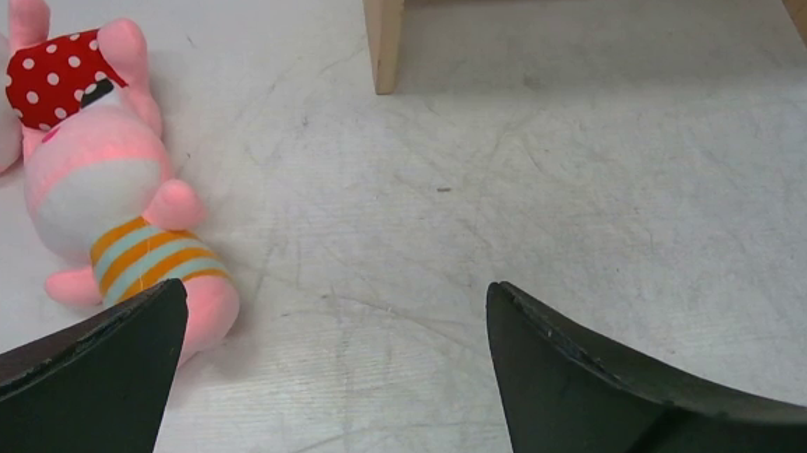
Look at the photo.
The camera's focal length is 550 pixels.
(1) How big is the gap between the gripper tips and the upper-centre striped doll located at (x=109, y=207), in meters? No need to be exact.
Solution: 0.23 m
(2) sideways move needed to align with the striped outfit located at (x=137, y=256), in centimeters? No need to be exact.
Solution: 13 cm to the left
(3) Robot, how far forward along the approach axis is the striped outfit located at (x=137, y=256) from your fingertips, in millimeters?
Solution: 108 mm
